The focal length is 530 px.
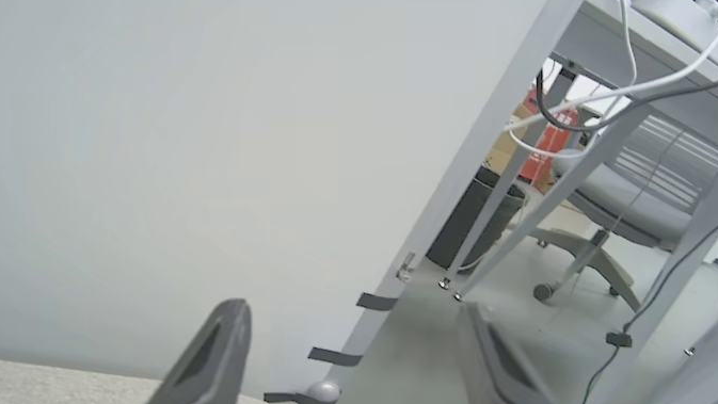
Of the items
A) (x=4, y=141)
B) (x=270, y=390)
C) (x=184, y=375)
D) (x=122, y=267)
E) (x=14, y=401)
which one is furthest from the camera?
(x=270, y=390)

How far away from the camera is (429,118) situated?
1.595ft

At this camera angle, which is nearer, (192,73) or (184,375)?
(184,375)

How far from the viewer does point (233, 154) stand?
0.469 m

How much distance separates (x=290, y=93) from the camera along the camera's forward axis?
0.451 m

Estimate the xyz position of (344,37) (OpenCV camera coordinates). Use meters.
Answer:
(-0.013, -0.129, 0.436)

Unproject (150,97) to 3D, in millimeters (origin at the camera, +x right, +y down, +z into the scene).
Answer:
(-169, -84, 430)

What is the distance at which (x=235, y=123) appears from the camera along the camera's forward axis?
45.5 centimetres

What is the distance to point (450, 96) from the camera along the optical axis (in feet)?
1.570

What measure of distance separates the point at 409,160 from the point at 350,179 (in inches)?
2.28

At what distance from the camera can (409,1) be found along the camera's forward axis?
428 millimetres

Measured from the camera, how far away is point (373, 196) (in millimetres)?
519

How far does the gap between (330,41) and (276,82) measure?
5.4 cm

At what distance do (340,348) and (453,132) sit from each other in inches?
11.48

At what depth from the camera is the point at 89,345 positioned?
532 mm

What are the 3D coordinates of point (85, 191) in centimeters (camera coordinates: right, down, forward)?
(-24.2, -1.0, 45.7)

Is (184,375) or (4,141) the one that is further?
(4,141)

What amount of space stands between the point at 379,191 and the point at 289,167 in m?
0.091

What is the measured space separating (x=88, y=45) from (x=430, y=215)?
340 mm

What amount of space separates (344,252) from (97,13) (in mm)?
302

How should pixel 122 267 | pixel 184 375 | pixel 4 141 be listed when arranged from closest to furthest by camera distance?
pixel 184 375
pixel 4 141
pixel 122 267

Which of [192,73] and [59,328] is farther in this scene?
[59,328]

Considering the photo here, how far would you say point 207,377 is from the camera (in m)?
0.081
